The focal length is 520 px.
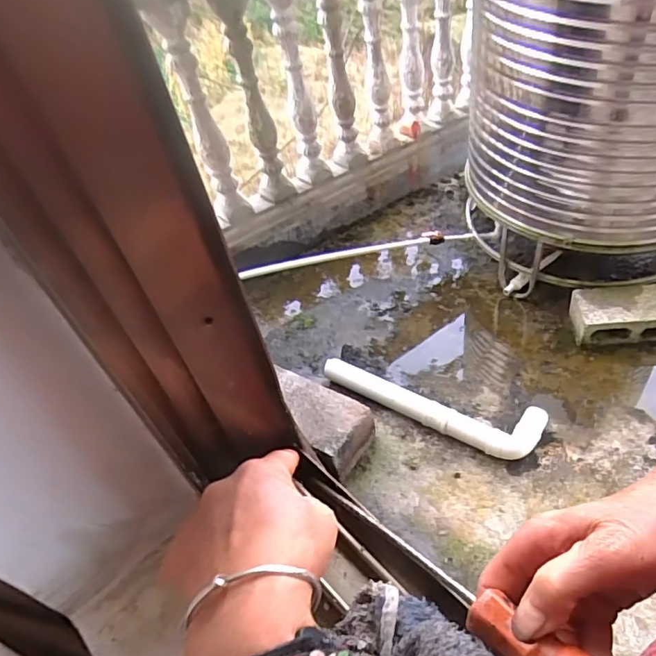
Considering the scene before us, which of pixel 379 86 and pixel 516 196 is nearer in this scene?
pixel 516 196

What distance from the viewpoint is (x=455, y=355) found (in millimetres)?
1844

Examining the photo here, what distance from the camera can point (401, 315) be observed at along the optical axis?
201.0 centimetres

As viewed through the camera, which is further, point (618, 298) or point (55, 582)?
point (618, 298)

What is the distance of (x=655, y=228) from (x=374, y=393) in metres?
1.070

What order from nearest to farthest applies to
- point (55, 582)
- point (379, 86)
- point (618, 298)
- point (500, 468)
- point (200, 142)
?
point (55, 582) < point (500, 468) < point (618, 298) < point (200, 142) < point (379, 86)

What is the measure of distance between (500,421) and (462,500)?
1.018ft

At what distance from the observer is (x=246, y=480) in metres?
0.278

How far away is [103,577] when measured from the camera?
0.347 meters

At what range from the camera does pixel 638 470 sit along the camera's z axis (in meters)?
1.344

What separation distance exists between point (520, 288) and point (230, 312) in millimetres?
1852

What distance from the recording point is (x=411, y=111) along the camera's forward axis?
2412 millimetres

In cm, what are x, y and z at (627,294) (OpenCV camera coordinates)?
(106.4, -11.8, 170.2)

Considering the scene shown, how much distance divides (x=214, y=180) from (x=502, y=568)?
2.037m

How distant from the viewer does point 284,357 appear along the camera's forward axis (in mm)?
1946

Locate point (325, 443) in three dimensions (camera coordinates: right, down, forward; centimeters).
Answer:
(0.4, 33.3, 146.0)

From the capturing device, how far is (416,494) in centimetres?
143.7

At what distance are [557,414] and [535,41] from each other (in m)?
1.038

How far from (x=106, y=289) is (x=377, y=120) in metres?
2.281

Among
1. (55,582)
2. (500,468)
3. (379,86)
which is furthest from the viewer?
(379,86)

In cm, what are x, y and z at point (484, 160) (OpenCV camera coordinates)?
(56.3, -56.7, 184.6)

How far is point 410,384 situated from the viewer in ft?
5.771
